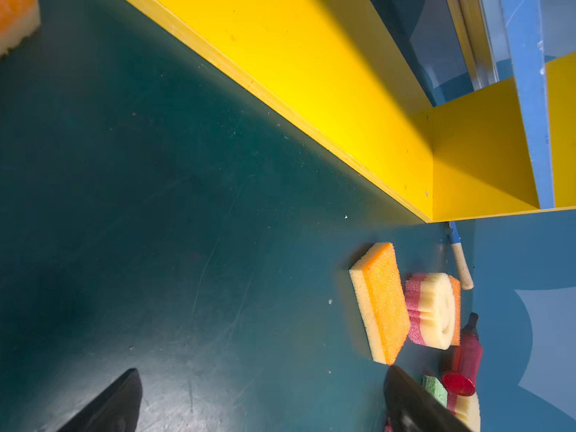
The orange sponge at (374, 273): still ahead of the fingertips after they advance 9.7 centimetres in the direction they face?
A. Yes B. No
A
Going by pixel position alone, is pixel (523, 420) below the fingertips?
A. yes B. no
A
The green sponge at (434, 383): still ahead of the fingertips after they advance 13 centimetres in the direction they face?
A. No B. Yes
B
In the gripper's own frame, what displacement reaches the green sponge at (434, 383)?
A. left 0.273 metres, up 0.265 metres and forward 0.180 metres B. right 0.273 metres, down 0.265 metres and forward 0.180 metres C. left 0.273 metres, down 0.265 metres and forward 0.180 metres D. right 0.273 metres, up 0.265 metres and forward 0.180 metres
B
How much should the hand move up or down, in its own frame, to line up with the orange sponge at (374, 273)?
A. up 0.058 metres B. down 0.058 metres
B
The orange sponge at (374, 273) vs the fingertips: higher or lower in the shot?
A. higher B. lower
A
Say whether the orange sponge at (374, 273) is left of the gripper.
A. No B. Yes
A
